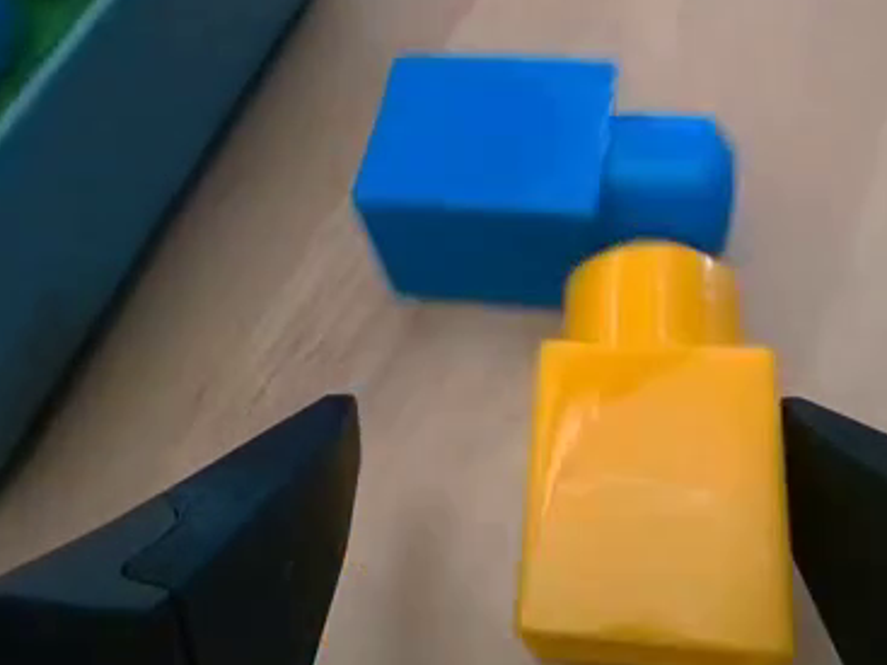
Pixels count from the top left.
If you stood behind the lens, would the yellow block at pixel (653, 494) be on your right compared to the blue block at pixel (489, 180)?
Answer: Yes.
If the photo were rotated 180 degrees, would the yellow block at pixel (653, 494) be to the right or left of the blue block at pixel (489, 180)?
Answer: Left.
